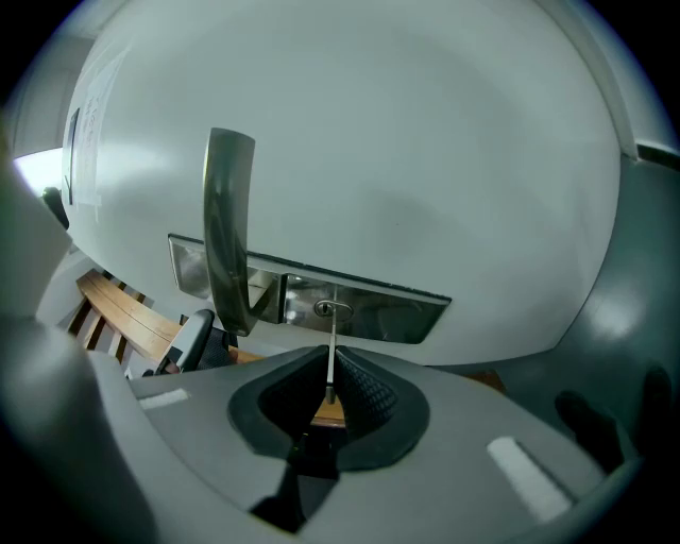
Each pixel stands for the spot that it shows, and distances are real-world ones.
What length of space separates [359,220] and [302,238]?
49 millimetres

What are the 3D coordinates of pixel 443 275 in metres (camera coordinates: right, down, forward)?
(0.104, 0.006, 0.144)

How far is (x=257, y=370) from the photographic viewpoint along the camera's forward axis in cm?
6.6

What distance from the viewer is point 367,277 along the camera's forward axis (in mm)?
146

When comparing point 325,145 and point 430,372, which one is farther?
point 325,145

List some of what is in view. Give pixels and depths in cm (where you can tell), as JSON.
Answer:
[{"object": "keyhole", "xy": [328, 309], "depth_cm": 15.6}, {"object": "thin silver key", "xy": [332, 357]}, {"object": "metal lock plate", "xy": [372, 307], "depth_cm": 15.4}, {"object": "handle", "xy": [227, 230], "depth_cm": 6.7}]

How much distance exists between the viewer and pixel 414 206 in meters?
0.12

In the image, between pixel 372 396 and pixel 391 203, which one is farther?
pixel 391 203

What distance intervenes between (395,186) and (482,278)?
0.14m

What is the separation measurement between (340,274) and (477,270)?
0.15 metres

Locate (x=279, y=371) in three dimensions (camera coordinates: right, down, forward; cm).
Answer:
(-2.9, 4.9, 6.8)

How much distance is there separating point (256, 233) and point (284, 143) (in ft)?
0.25

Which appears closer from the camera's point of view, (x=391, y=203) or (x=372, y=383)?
(x=372, y=383)

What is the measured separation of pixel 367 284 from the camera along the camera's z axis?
146 mm

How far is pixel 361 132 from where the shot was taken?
95mm

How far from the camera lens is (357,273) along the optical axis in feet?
0.47

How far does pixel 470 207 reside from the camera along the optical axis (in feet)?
0.38

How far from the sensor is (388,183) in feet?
0.36
